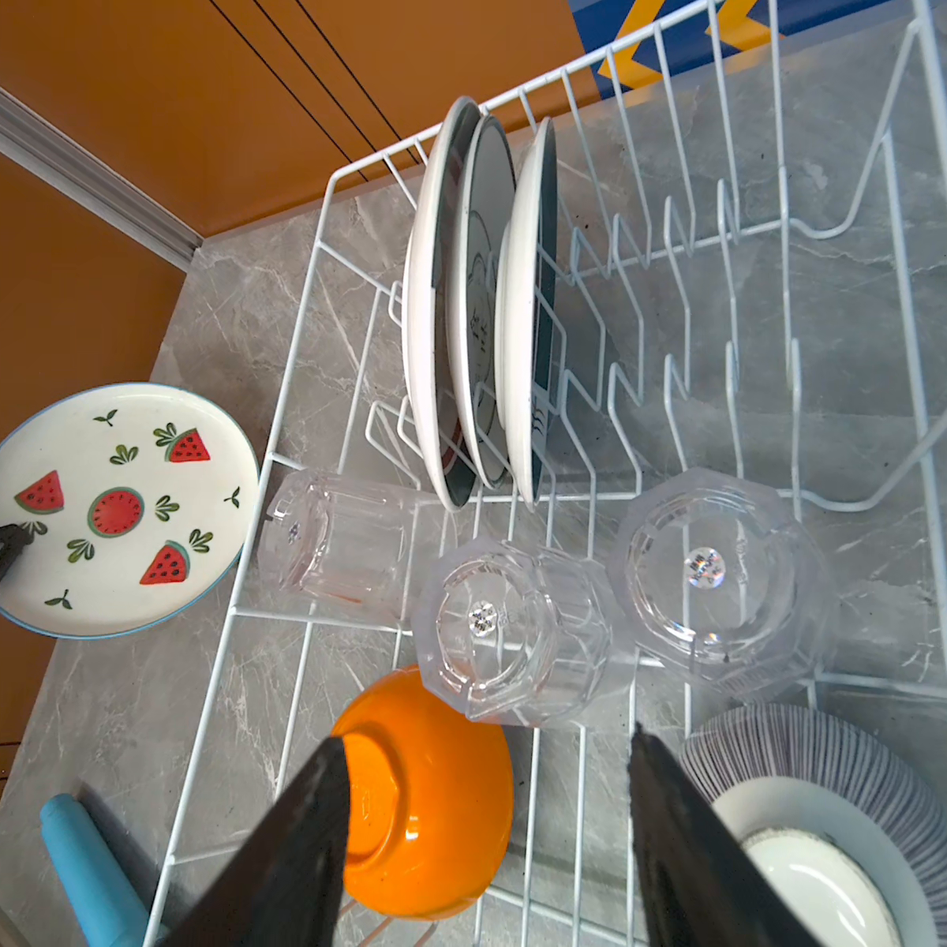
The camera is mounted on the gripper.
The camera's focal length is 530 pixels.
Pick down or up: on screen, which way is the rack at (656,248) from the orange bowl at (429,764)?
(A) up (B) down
(A)
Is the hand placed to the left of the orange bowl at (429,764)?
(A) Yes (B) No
(B)
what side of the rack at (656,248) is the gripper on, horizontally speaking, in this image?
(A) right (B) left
(B)
